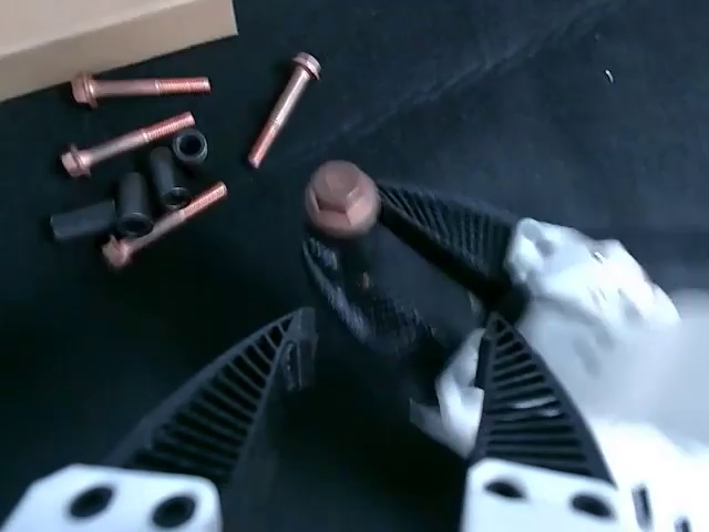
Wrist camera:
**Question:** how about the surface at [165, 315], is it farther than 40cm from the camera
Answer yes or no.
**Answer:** no

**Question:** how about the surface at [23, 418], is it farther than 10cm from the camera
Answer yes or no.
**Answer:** yes

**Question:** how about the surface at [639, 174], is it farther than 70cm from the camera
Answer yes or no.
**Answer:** no

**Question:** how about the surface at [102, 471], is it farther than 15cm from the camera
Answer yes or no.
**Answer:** no

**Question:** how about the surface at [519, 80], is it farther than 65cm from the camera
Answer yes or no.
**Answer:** no

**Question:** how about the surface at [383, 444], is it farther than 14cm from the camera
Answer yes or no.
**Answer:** yes

